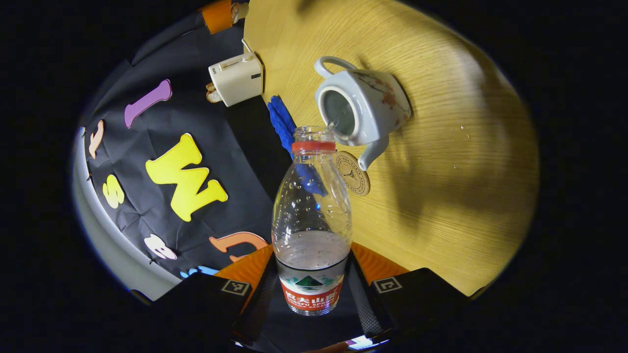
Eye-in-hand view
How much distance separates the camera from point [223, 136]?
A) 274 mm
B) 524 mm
B
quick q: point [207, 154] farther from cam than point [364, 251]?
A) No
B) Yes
B
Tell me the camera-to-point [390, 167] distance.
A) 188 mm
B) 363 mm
A
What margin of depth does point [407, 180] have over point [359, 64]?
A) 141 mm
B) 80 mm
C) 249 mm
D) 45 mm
D
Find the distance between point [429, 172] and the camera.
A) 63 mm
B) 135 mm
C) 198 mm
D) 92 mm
B
